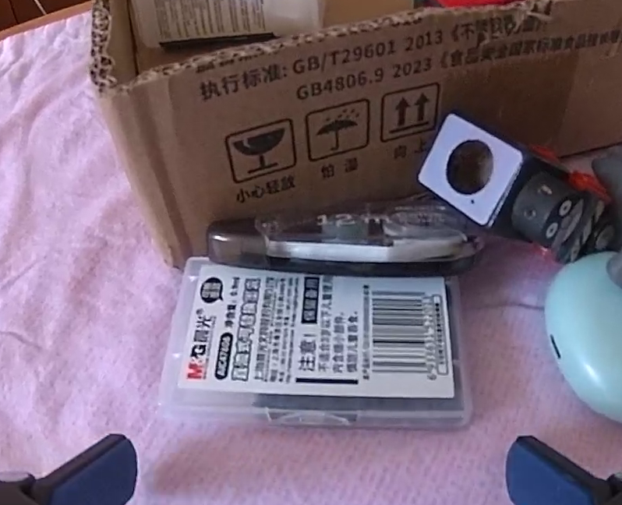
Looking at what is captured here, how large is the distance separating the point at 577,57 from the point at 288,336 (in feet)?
0.451

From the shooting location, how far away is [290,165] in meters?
0.177

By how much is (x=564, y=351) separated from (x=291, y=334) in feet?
0.262

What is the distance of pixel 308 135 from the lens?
6.74 inches

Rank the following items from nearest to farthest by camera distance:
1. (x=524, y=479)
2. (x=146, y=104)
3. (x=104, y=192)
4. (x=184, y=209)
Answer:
1. (x=524, y=479)
2. (x=146, y=104)
3. (x=184, y=209)
4. (x=104, y=192)

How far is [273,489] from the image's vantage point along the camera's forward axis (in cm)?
14.7

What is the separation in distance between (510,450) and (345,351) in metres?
0.055

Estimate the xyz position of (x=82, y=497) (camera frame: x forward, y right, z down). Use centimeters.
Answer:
(10.5, -4.7, 4.9)

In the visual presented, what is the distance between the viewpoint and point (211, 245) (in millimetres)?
178

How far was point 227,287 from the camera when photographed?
0.179 meters

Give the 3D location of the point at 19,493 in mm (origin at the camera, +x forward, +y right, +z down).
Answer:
(83, -49, 39)

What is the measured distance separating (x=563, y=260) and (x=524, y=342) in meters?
0.029

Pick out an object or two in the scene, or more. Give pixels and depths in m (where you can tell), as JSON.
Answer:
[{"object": "black cube toy", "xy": [493, 177], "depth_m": 0.163}, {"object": "clear plastic case", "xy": [319, 347]}, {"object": "cardboard box", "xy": [484, 90], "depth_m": 0.180}]

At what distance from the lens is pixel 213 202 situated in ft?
0.581

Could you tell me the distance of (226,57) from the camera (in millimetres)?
143

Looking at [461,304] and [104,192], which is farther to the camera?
[104,192]

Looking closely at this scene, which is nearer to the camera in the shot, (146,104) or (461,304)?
(146,104)

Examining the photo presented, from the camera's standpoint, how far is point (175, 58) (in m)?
0.255
